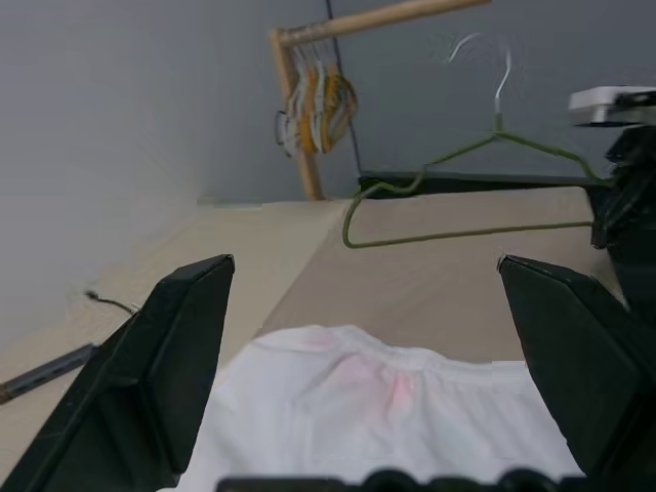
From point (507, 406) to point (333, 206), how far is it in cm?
53.7

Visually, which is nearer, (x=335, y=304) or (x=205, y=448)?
(x=205, y=448)

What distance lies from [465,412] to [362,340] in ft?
0.385

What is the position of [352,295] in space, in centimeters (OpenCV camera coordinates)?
(3.8, 6.2, 51.0)

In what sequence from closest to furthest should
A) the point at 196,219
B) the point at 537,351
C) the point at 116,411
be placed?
1. the point at 116,411
2. the point at 537,351
3. the point at 196,219

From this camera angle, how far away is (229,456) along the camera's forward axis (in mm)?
324

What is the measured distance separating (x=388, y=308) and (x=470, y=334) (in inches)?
3.96

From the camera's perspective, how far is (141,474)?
6.6 cm

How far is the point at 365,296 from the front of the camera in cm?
50.2

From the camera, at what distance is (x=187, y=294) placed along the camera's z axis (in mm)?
76

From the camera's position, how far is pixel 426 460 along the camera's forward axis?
283 mm

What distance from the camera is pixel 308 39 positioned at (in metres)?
0.689

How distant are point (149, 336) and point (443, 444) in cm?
28.5

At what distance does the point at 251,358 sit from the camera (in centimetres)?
40.0

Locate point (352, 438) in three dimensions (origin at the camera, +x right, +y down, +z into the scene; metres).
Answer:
(0.023, 0.148, 0.308)

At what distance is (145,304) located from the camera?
2.94 inches

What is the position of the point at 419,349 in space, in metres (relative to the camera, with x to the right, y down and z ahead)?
(0.091, 0.095, 0.375)

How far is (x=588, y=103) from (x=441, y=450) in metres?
0.287

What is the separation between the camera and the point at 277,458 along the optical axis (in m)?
0.310

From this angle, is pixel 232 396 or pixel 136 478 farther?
pixel 232 396

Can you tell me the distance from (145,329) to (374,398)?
0.979 ft

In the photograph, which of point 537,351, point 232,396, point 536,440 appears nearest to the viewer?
point 537,351
